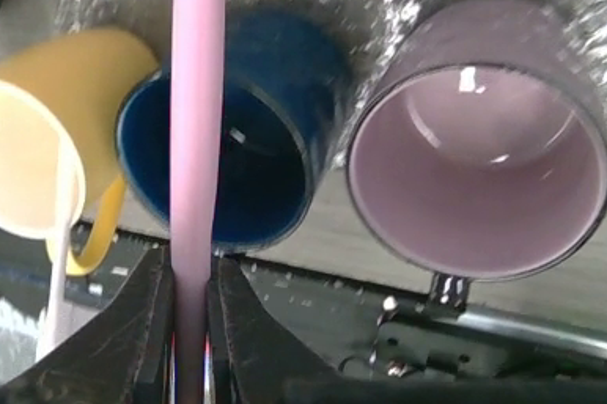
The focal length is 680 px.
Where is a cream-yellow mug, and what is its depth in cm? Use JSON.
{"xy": [40, 102], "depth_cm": 28.2}
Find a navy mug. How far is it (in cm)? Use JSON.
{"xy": [285, 63], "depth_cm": 27.7}
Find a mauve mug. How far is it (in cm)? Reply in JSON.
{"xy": [480, 150], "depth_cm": 32.3}
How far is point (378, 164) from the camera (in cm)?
27.6
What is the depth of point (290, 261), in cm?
41.4
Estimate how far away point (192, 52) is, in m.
0.110
